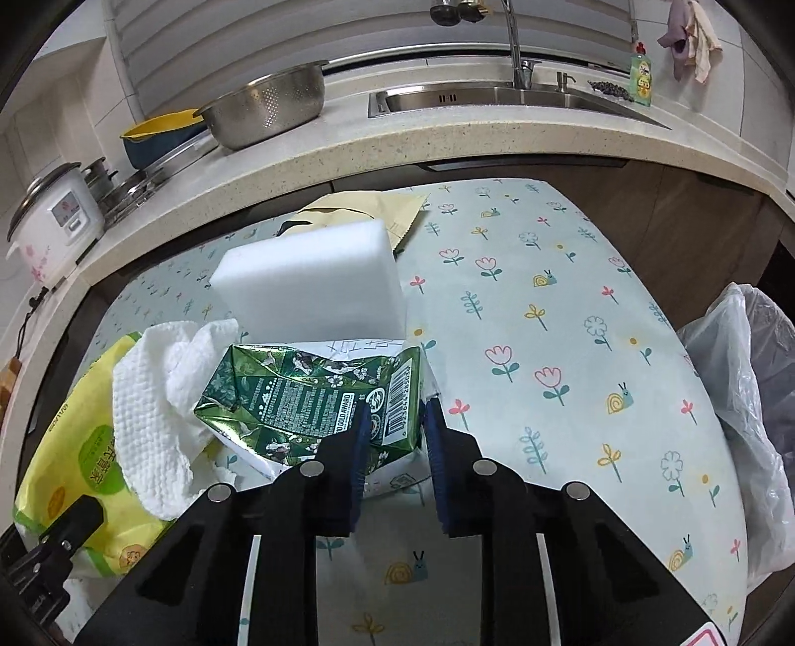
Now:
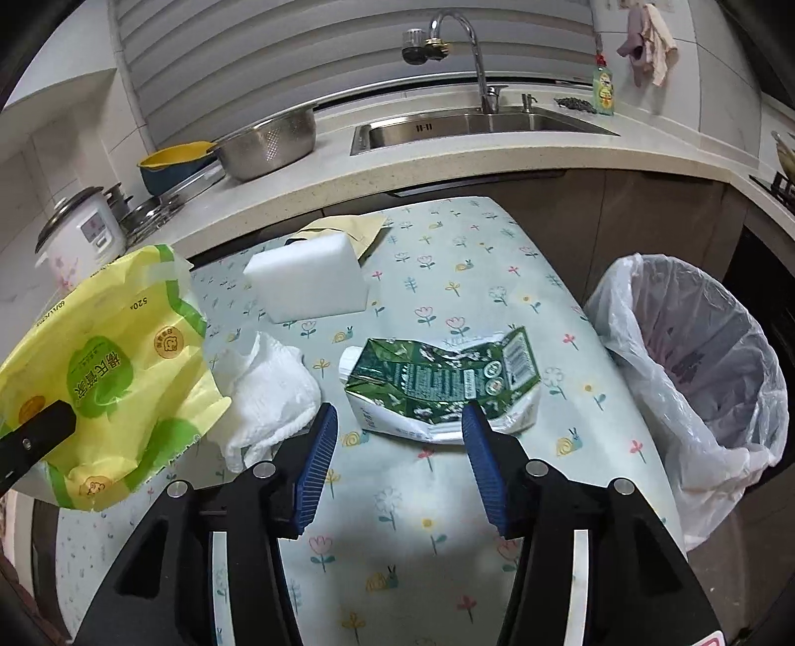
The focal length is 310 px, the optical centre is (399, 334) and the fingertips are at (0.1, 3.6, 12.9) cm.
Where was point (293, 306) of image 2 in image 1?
[291, 330]
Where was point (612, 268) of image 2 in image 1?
[723, 308]
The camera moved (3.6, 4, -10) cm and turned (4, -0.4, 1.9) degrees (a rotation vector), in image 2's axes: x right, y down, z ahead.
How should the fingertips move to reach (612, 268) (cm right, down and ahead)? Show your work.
Same point in image 1: (723, 308)
Lens distortion: too large to triangulate
Depth by eye ≈ 21.6 cm
Right of the camera ≈ 18.4 cm
Down from the camera ≈ -5.7 cm
Offset = (right, down, depth) − fingertips = (18.4, -5.7, 21.6) − (0.1, 3.6, 12.9) = (18.3, -9.3, 8.7) cm
Would closing now pinch that exact spot? no
